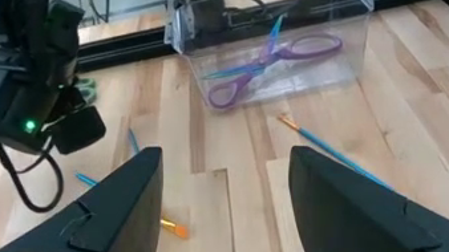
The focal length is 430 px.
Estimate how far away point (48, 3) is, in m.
0.407
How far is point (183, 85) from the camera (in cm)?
65.1
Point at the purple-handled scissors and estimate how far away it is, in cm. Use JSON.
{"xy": [315, 45], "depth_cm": 53.5}
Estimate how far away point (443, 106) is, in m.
0.490
